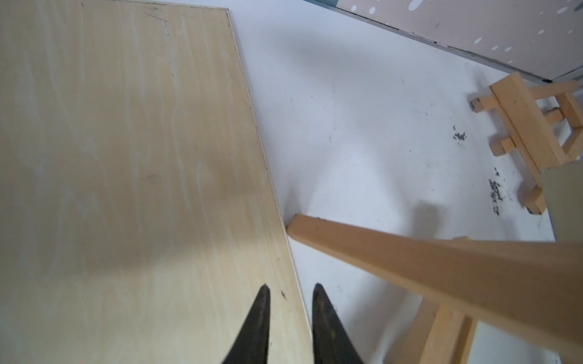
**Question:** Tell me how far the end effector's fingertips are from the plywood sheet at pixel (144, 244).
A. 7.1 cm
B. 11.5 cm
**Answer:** B. 11.5 cm

